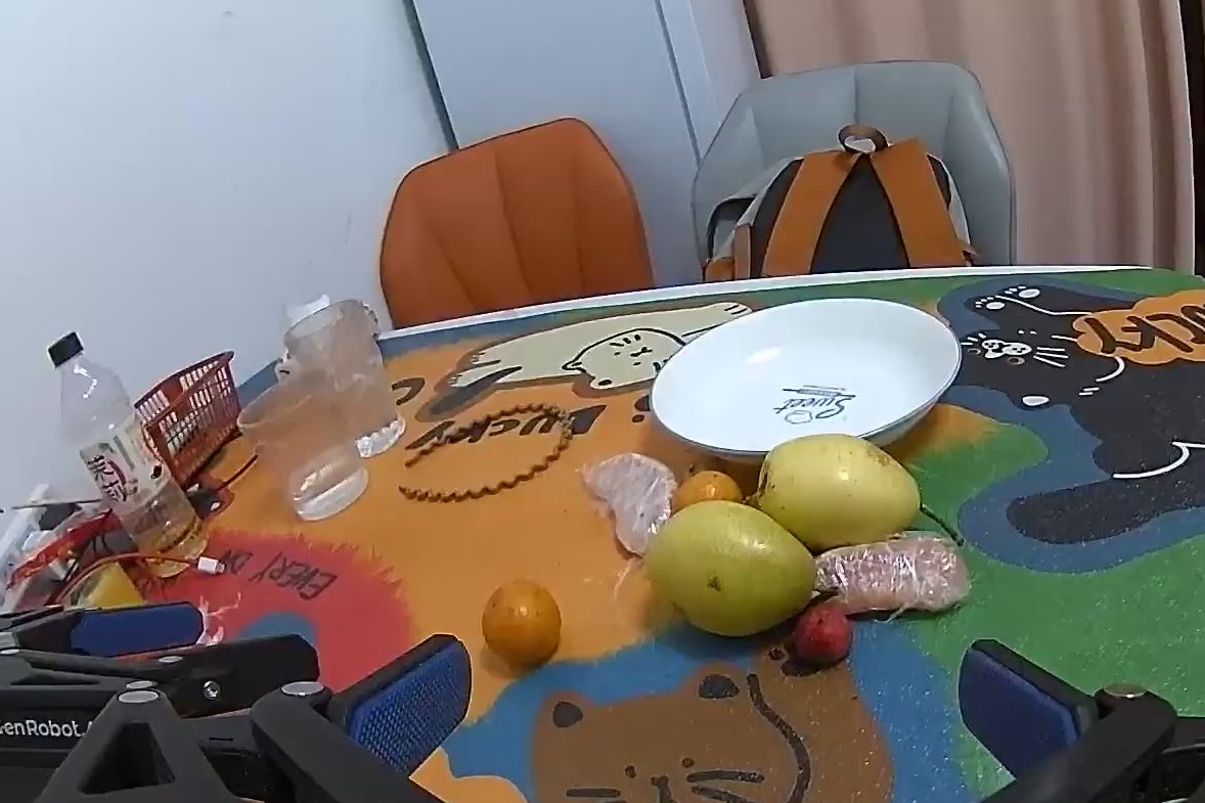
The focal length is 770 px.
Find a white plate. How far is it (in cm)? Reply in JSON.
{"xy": [771, 377], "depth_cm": 55.2}
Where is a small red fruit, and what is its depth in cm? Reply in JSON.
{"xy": [822, 635], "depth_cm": 33.0}
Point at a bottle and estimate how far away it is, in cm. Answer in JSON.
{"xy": [152, 506], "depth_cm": 51.3}
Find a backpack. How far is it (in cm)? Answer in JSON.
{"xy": [840, 211], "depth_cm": 93.3}
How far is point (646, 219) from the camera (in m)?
1.355
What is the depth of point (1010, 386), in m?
0.492
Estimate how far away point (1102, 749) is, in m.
0.073
